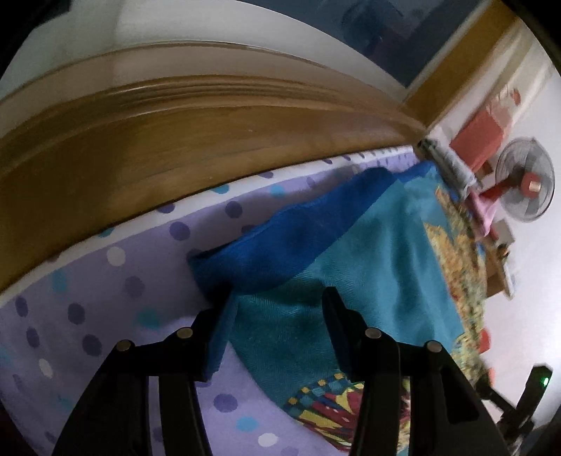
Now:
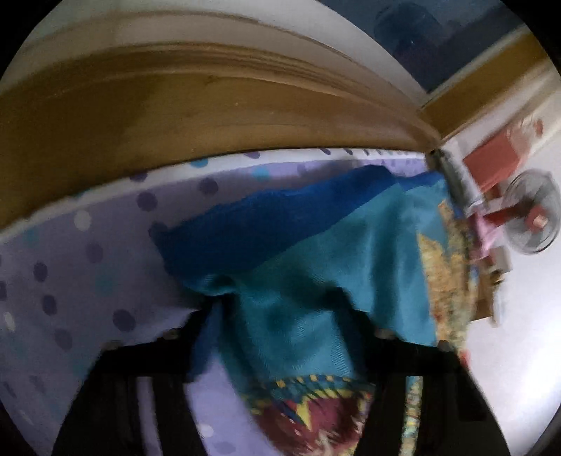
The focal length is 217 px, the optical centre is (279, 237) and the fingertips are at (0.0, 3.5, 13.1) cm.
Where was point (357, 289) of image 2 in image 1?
[381, 283]
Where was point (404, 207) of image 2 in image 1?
[407, 200]
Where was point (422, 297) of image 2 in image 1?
[439, 280]
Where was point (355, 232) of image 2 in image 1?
[371, 230]
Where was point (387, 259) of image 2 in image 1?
[402, 251]
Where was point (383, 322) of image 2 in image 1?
[410, 308]
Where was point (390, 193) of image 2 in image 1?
[393, 190]
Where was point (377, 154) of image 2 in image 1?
[371, 155]
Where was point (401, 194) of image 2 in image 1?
[403, 189]
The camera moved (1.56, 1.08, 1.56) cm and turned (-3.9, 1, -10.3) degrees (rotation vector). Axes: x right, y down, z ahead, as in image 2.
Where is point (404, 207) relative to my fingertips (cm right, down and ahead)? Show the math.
In image 1: (407, 200)
Lens distortion: too large to triangulate
Depth by eye ~ 19.4 cm
Right of the camera ~ 12.8 cm
Down from the camera ~ -3.1 cm
Offset = (right, down, depth) - fingertips = (12.8, -3.1, 19.4) - (0.0, 3.5, 13.1) = (12.8, -6.6, 6.3) cm
Between the fingers? no
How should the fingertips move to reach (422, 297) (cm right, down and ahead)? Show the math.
In image 1: (439, 280)
Lens distortion: too large to triangulate
Depth by eye ~ 18.0 cm
Right of the camera ~ 14.6 cm
Down from the camera ~ 6.1 cm
Offset = (right, down, depth) - fingertips = (14.6, 6.1, 18.0) - (0.0, 3.5, 13.1) = (14.6, 2.6, 4.9) cm
Between the fingers? no
